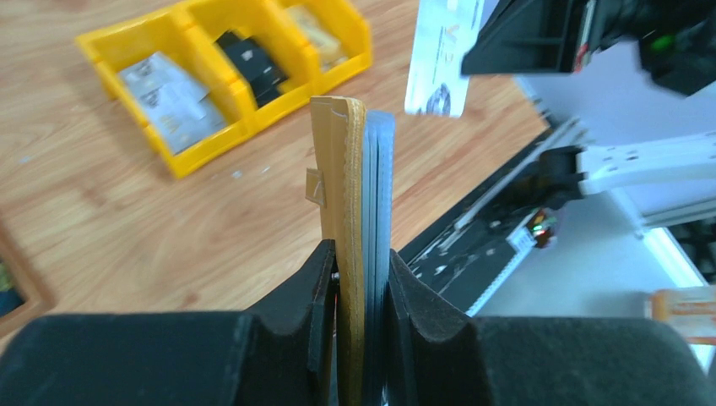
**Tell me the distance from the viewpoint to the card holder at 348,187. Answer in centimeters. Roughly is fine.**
9 centimeters

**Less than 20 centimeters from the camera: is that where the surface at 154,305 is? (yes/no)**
no

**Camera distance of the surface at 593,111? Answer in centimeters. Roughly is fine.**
81 centimeters

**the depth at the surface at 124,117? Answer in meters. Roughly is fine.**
0.47 meters

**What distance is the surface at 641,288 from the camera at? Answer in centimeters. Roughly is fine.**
76 centimeters

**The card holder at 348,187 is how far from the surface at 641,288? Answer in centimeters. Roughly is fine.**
91 centimeters

